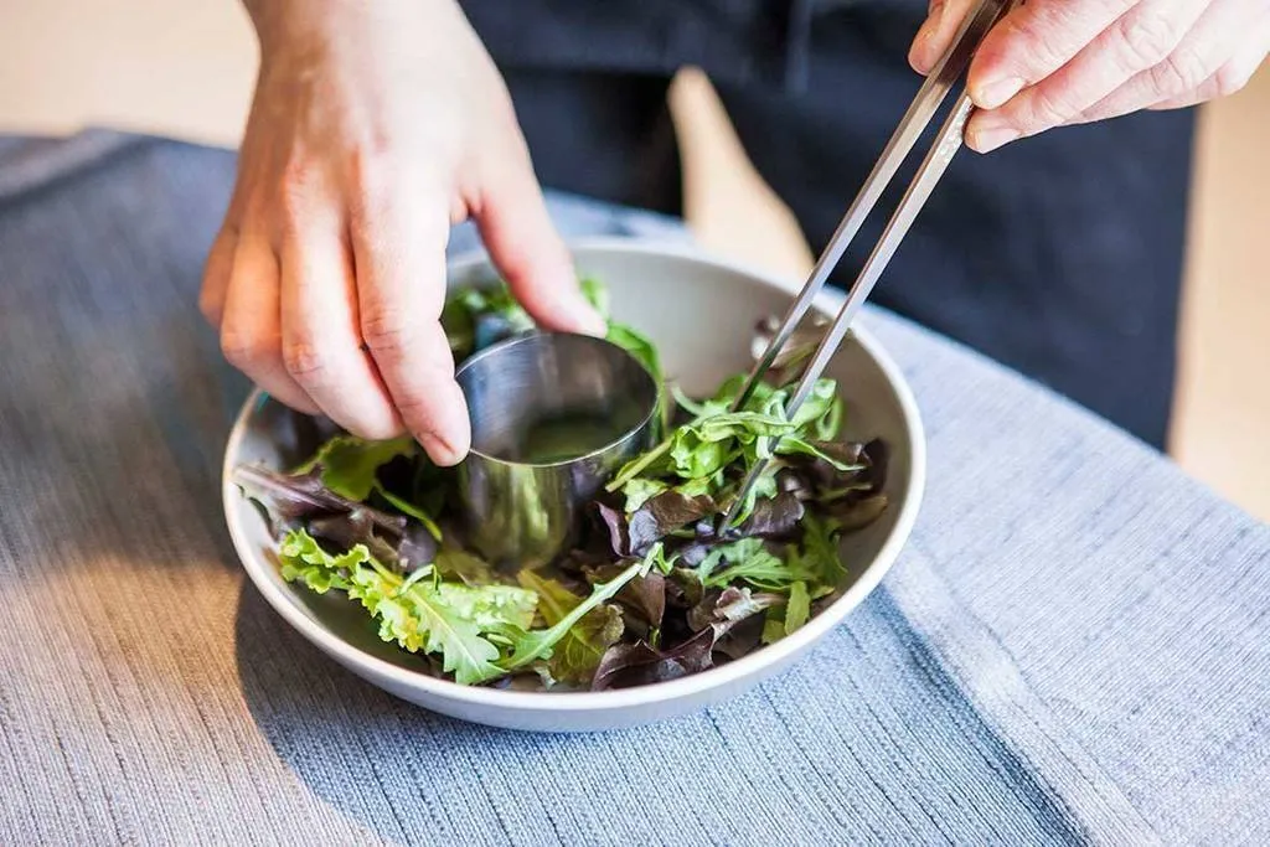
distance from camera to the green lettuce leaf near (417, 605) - 51.3 centimetres
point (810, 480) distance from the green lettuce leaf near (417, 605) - 12.8 centimetres
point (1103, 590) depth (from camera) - 54.8 centimetres
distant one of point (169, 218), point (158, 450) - point (169, 218)
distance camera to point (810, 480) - 55.8 centimetres
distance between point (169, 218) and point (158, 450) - 13.0 centimetres
